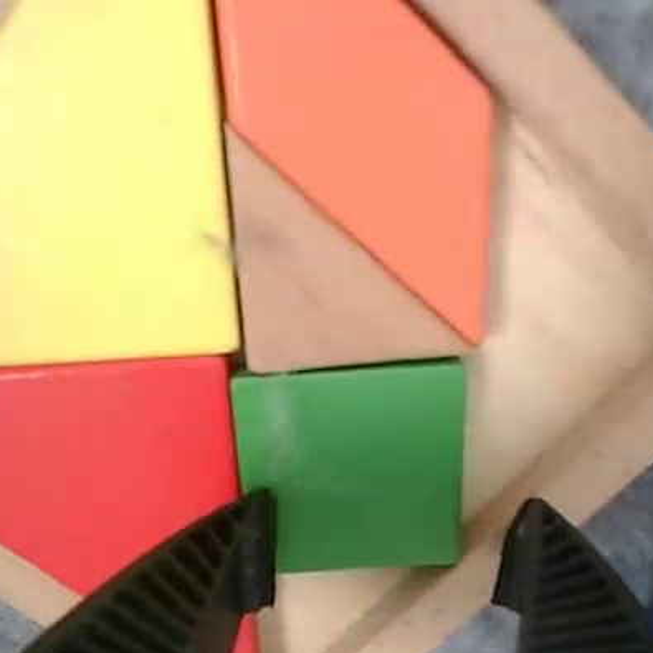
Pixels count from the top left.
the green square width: 3.7 centimeters.
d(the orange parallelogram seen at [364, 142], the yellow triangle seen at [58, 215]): 4.5 centimeters.
